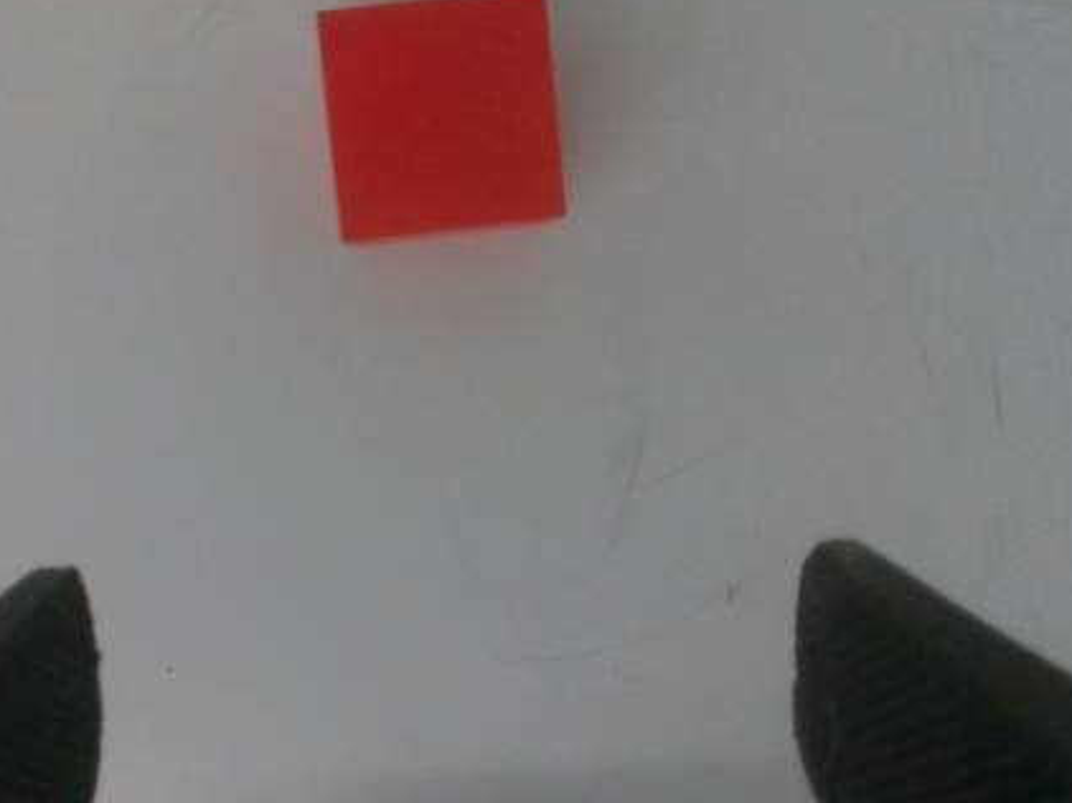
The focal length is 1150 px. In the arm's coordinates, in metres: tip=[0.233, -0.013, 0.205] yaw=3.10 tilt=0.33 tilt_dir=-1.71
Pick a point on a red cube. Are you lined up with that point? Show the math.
Red cube: at (443, 113)
Spot straight below the gripper: (417, 445)
Offset right in the image ≈ 0.007 m
Offset up in the image ≈ 0.076 m
Image right, in the arm's axes = (cos(yaw), sin(yaw)) = (cos(3.10), sin(3.10)) = (-0.999, 0.042)
Image up, in the arm's axes = (-sin(yaw), cos(yaw)) = (-0.042, -0.999)
Move = offset right × image right + offset up × image up = 0.007 × (-0.999, 0.042) + 0.076 × (-0.042, -0.999) = (-0.010, -0.076) m
Target = tip + move = (0.233, -0.013) + (-0.010, -0.076) = (0.223, -0.089) m
Length of the move = √((-0.010)² + (-0.076)²) = 0.077 m
Lined up (within 0.02 m)? 0.077 ≥ 0.02, so no
